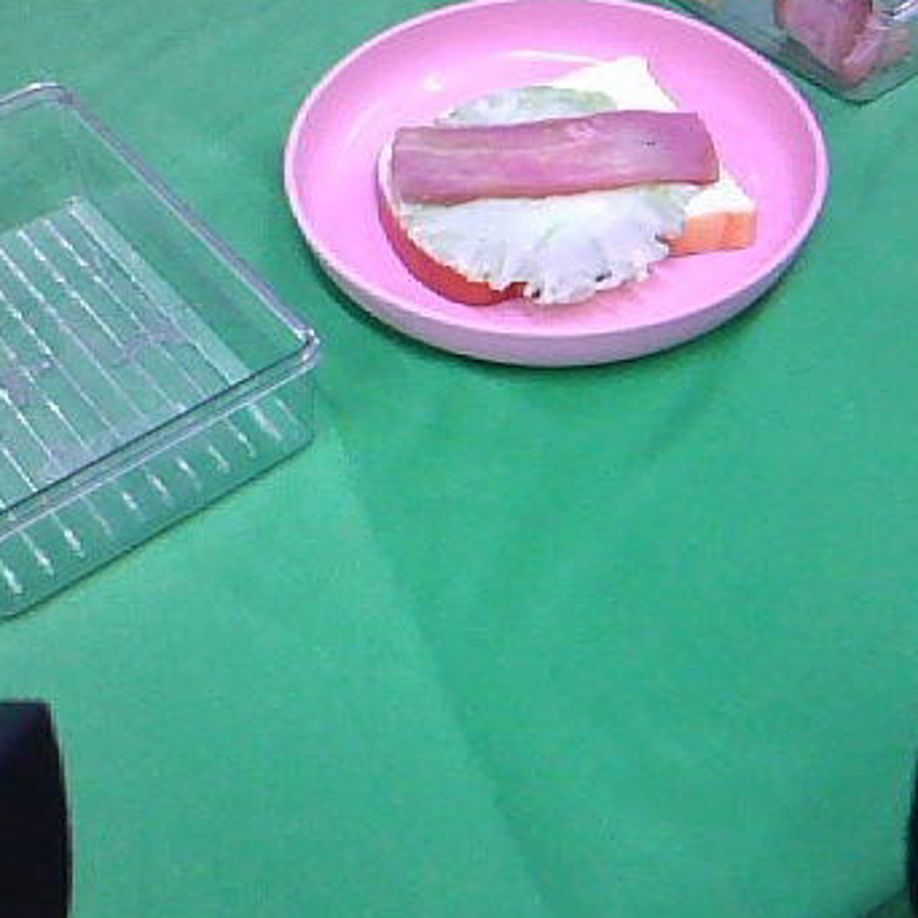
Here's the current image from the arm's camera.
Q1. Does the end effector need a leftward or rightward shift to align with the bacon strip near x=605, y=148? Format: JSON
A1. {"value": "right"}

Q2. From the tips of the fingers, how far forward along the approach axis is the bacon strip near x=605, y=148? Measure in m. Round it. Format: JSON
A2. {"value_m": 0.42}

